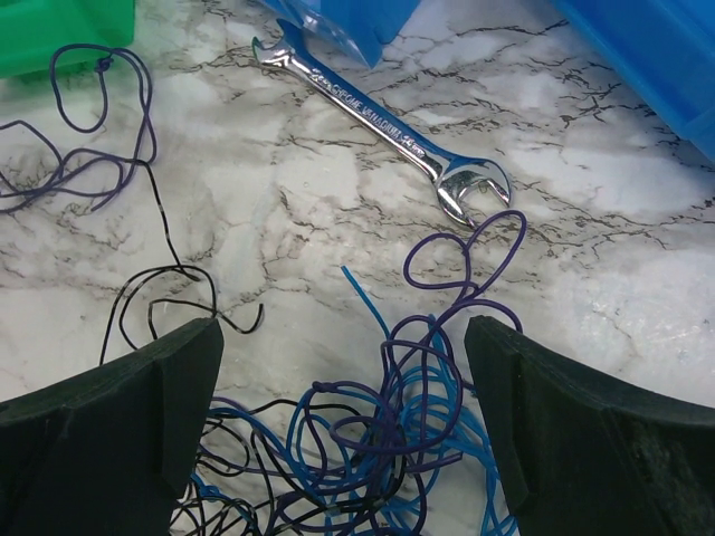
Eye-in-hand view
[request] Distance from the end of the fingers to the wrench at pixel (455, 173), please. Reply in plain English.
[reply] The distance from the fingertips to the wrench at pixel (455, 173) is 0.085 m.
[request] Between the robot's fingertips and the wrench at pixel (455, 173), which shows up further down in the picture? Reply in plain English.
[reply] The robot's fingertips are further down in the picture.
